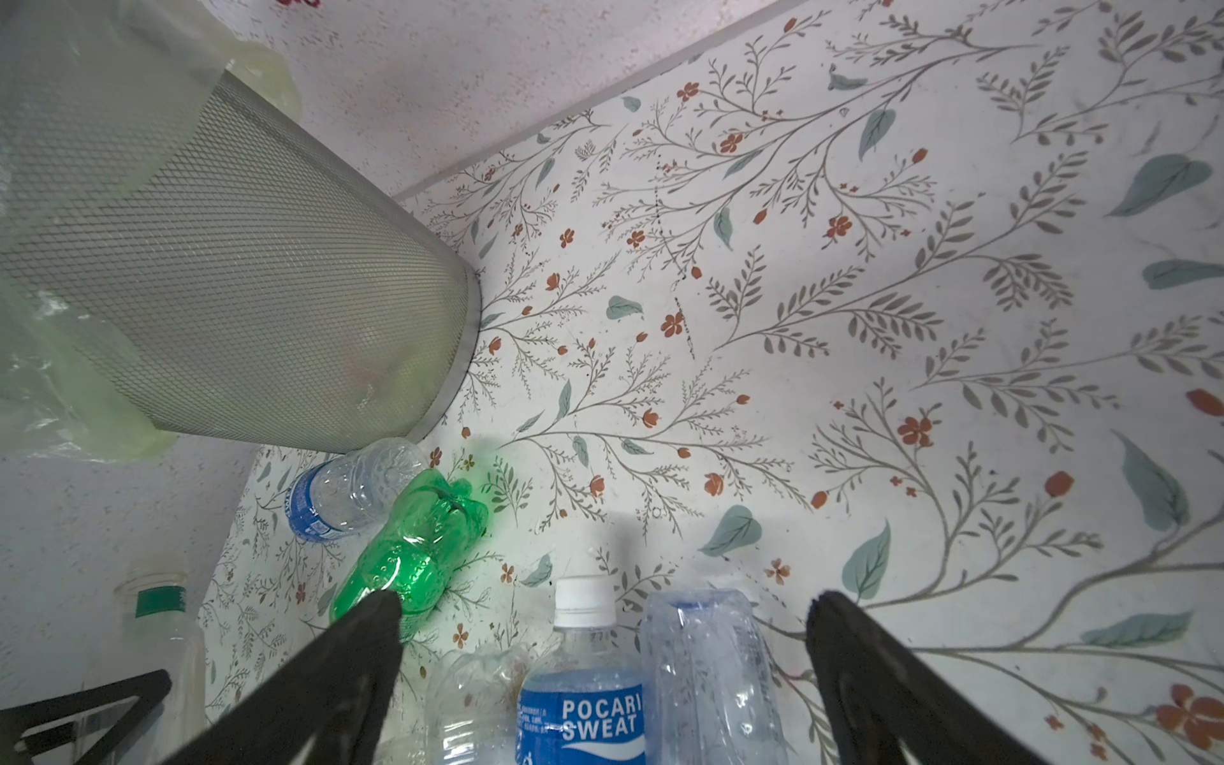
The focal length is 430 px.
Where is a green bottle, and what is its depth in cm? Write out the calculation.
Location: (410, 559)
Edges: (377, 536), (447, 583)
Size in the image = sqrt((447 - 377)^2 + (583 - 536)^2) = 84 px
Real size: about 5.7 cm
Depth = focal length * real size / size in the image = 430 * 5.7 / 84 = 29.2 cm
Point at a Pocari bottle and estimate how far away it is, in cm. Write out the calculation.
Location: (342, 498)
Edges: (288, 520), (427, 462)
Size in the image = sqrt((427 - 288)^2 + (520 - 462)^2) = 151 px
Real size: about 12.3 cm
Depth = focal length * real size / size in the image = 430 * 12.3 / 151 = 35.0 cm
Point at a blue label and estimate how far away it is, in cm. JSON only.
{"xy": [575, 728], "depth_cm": 17.8}
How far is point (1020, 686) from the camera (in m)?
0.156
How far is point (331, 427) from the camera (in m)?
0.342
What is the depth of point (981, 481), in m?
0.179
